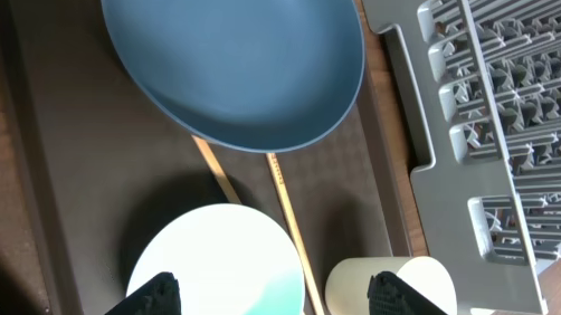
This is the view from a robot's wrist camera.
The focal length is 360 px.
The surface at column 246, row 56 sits 12.2 inches from the camera.
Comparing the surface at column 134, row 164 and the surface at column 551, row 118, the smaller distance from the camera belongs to the surface at column 134, row 164.
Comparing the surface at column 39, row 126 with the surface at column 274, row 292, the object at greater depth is the surface at column 274, row 292.
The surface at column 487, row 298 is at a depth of 13.7 inches.
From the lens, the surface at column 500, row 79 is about 18.7 inches away.
